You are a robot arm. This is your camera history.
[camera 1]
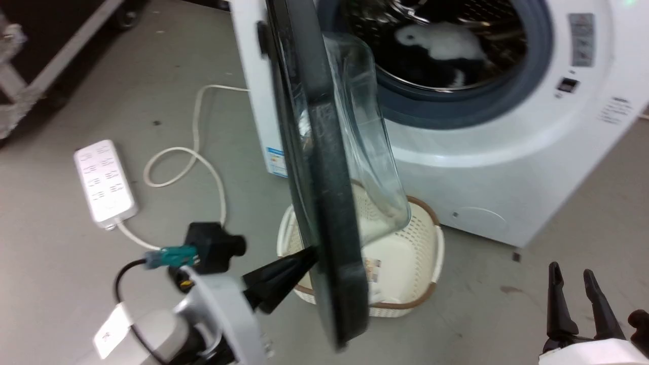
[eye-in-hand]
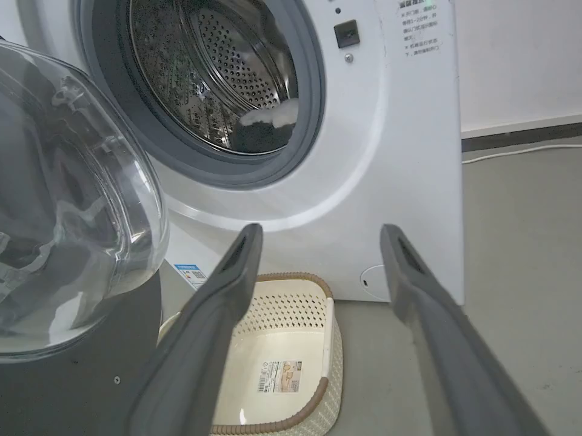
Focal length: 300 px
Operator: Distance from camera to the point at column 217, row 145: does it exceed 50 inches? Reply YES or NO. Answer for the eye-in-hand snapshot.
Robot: NO.
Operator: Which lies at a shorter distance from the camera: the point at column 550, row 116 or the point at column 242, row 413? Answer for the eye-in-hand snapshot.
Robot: The point at column 242, row 413.
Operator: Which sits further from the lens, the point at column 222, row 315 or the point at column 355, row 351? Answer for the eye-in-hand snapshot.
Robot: The point at column 355, row 351.
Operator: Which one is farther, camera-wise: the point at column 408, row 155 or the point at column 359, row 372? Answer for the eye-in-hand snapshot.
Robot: The point at column 359, row 372.
